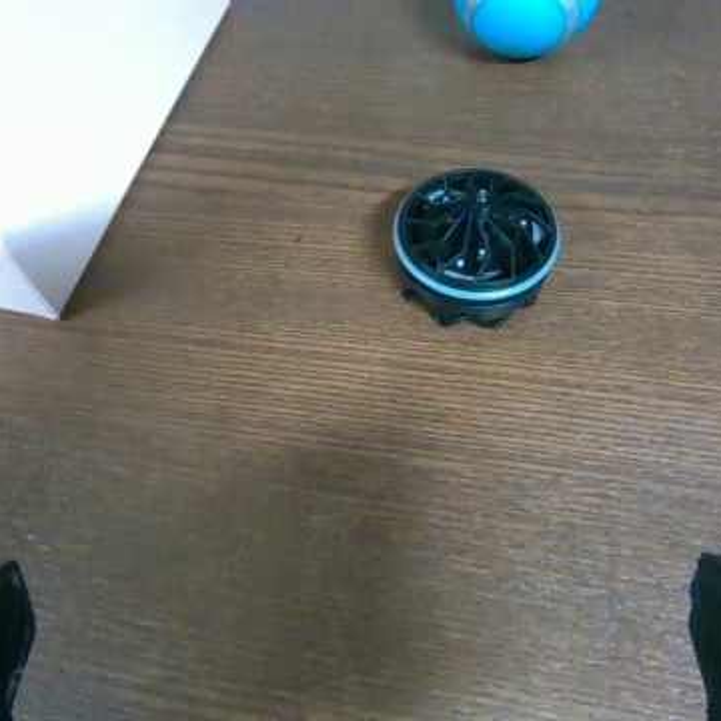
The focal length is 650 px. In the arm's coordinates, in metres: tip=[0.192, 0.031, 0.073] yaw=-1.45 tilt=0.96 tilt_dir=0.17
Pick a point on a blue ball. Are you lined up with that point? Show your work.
Blue ball: at (519, 29)
Going straight down, the gripper lands at: (361, 658)
Offset right in the image ≈ 0.063 m
Offset up in the image ≈ 0.222 m
Image right, in the arm's axes = (cos(yaw), sin(yaw)) = (cos(-1.45), sin(-1.45)) = (0.121, -0.993)
Image up, in the arm's axes = (-sin(yaw), cos(yaw)) = (0.993, 0.121)
Move = offset right × image right + offset up × image up = 0.063 × (0.121, -0.993) + 0.222 × (0.993, 0.121) = (0.228, -0.036) m
New position = tip + move = (0.192, 0.031) + (0.228, -0.036) = (0.420, -0.005) m
Distance to move = √(0.228² + (-0.036)²) = 0.231 m
Lined up (within 0.02 m)? 0.231 ≥ 0.02, so no
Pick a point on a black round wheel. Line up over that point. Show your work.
Black round wheel: at (475, 227)
Going straight down, the gripper lands at: (361, 658)
Offset right in the image ≈ 0.037 m
Offset up in the image ≈ 0.122 m
Image right, in the arm's axes = (cos(yaw), sin(yaw)) = (cos(-1.45), sin(-1.45)) = (0.121, -0.993)
Image up, in the arm's axes = (-sin(yaw), cos(yaw)) = (0.993, 0.121)
Move = offset right × image right + offset up × image up = 0.037 × (0.121, -0.993) + 0.122 × (0.993, 0.121) = (0.126, -0.022) m
New position = tip + move = (0.192, 0.031) + (0.126, -0.022) = (0.318, 0.009) m
Distance to move = √(0.126² + (-0.022)²) = 0.128 m
Lined up before the move (within 0.02 m)? 0.128 ≥ 0.02, so no
